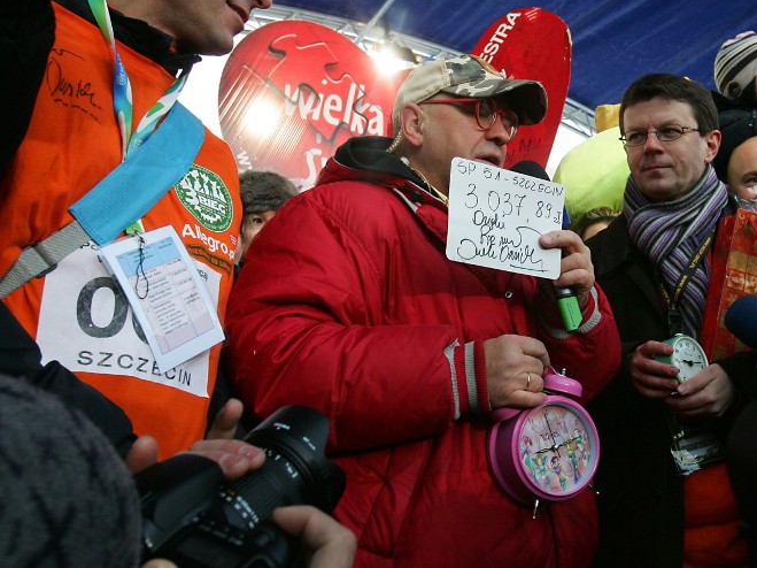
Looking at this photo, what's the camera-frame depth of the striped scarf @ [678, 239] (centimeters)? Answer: about 182.6 cm
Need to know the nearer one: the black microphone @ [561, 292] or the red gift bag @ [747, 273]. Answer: the black microphone
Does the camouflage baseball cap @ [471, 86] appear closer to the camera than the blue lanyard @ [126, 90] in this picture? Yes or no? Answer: no
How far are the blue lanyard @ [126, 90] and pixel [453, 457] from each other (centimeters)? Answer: about 69.2 cm
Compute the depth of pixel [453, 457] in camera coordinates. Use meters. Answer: about 1.388 m
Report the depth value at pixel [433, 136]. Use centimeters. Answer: about 167.7 cm
